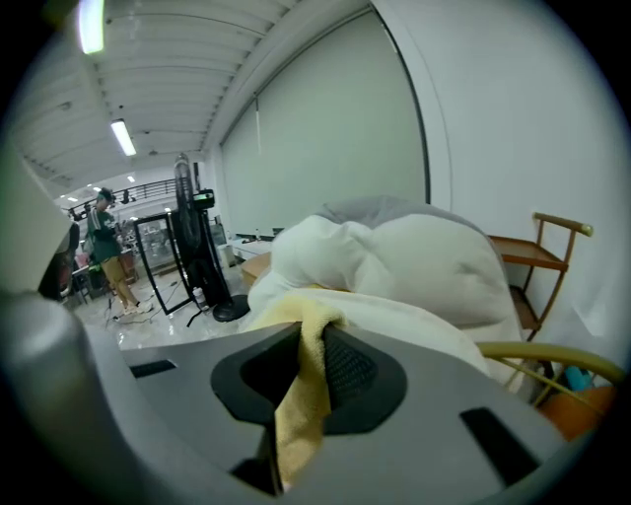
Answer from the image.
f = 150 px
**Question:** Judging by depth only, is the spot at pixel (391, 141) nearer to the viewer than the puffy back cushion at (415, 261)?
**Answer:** No

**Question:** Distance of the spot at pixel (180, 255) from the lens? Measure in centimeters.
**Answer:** Approximately 126.3 cm

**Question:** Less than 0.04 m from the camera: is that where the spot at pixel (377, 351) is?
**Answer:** No

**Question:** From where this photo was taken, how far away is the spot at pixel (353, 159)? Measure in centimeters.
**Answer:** Approximately 99.2 cm

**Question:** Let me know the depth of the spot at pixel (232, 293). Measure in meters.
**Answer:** Approximately 1.699 m

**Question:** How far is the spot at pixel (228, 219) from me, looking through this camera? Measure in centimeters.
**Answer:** Approximately 318.4 cm

